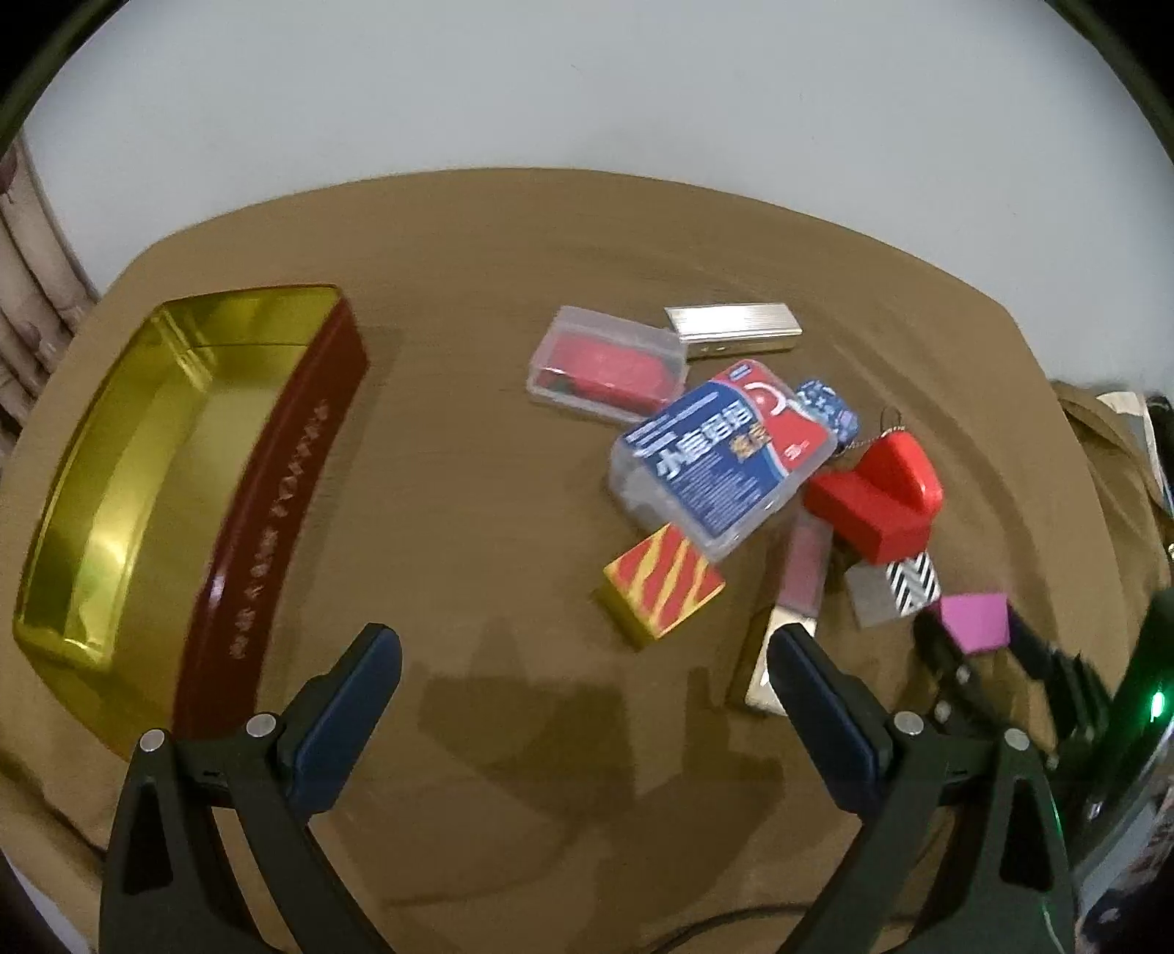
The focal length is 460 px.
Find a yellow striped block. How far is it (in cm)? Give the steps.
Position in the image: (661, 591)
Edges: (631, 549), (685, 619)
Size in the image = sqrt((685 - 631)^2 + (619 - 549)^2) = 88 px
Real size ≈ 2.9 cm
Distance from the camera = focal length * real size / size in the image = 460 * 2.9 / 88 = 15.2 cm
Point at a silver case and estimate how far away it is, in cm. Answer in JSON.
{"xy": [733, 328], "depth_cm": 23.3}
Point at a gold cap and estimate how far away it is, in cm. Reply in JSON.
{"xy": [789, 609], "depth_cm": 15.3}
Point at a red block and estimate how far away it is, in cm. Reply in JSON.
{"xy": [879, 498], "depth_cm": 16.1}
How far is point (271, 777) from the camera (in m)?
0.05
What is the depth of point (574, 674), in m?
0.16
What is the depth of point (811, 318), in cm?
26.5
